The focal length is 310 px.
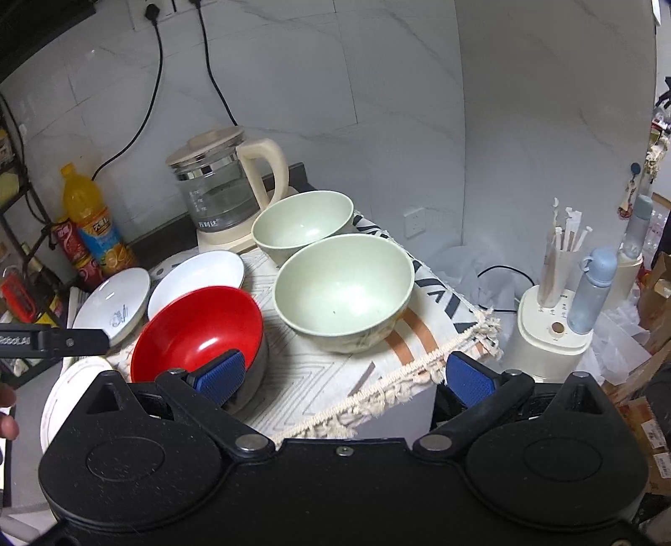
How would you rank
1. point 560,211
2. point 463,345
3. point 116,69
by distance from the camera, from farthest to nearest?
point 560,211, point 116,69, point 463,345

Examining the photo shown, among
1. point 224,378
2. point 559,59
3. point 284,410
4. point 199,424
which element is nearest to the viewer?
point 199,424

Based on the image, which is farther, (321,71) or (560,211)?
(560,211)

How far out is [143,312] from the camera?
43.6 centimetres

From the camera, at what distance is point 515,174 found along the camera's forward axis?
0.786 meters

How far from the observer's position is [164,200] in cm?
58.7

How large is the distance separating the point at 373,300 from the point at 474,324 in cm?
13.0

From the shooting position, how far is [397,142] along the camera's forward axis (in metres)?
0.793

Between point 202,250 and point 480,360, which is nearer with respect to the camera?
point 480,360

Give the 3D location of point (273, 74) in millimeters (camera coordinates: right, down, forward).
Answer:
(-150, -427, 548)

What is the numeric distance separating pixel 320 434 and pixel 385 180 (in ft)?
2.337

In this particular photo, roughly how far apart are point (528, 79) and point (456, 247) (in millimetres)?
656

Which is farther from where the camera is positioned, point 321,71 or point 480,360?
point 321,71

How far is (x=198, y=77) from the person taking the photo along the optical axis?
0.478m

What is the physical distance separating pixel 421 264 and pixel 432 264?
0.666 meters

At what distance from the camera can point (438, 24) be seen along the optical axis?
620mm

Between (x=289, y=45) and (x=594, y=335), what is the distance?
107.1 centimetres

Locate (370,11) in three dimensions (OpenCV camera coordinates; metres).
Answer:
(0.061, -0.628, 0.539)

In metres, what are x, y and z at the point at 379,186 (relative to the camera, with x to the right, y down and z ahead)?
(0.098, -0.253, 0.848)

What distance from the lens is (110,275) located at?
1.692 feet

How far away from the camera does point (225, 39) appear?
1.495ft

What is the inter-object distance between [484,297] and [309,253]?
2.586ft

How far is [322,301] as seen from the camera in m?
0.401
